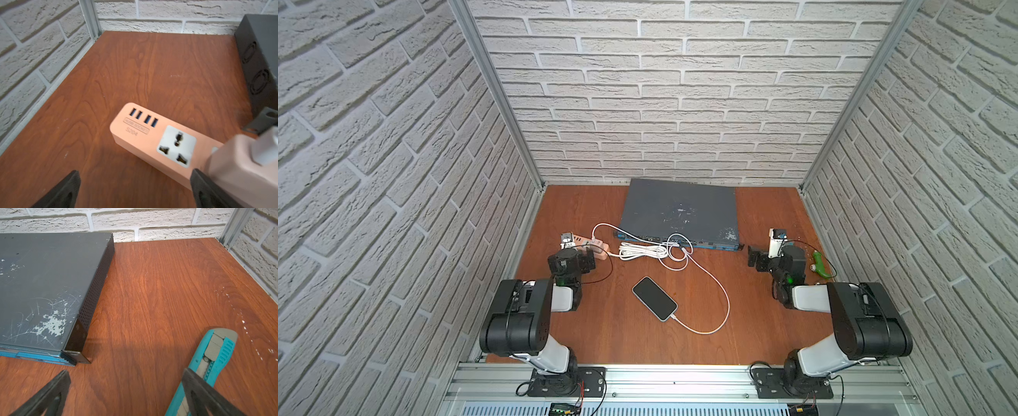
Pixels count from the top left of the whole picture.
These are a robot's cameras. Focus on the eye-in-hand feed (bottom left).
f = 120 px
Question: Which is the far one, the box at (19, 288) or the spot at (183, 220)?
A: the box at (19, 288)
B: the spot at (183, 220)
Answer: B: the spot at (183, 220)

Question: The spot at (75, 389) vs the spot at (204, 315), which is nearer the lens?
A: the spot at (75, 389)
B: the spot at (204, 315)
Answer: A: the spot at (75, 389)

Question: How much more distant than the spot at (158, 331) is the spot at (76, 261)?
Answer: 29 mm.

Question: what depth is the spot at (134, 272) at
A: 161 mm
B: 273 mm
C: 461 mm
Answer: B: 273 mm

Question: what is distance between the spot at (22, 276) and the box at (19, 288)
A: 65 mm
B: 35 mm
Answer: B: 35 mm

Question: Report the depth value at the spot at (22, 276).
A: 192 mm
B: 112 mm
C: 66 mm
D: 328 mm
Answer: A: 192 mm

